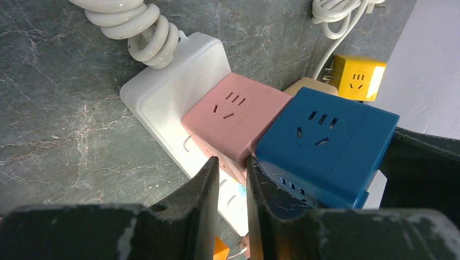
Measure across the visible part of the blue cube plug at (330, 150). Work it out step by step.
True size: about 5.8 cm
Edge pixels: (271, 126), (376, 169)
Size in the image = sqrt((376 - 271)^2 + (169 - 126)^2) = 113 px
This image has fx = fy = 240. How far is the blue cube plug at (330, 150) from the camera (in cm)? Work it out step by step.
Depth = focal length * true size / size in the image = 240 * 5.8 / 113 = 12.3 cm
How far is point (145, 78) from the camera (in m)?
0.154
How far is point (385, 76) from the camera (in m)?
0.709
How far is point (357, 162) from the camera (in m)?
0.114
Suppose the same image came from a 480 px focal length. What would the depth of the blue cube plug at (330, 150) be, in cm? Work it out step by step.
Depth = focal length * true size / size in the image = 480 * 5.8 / 113 = 24.6 cm
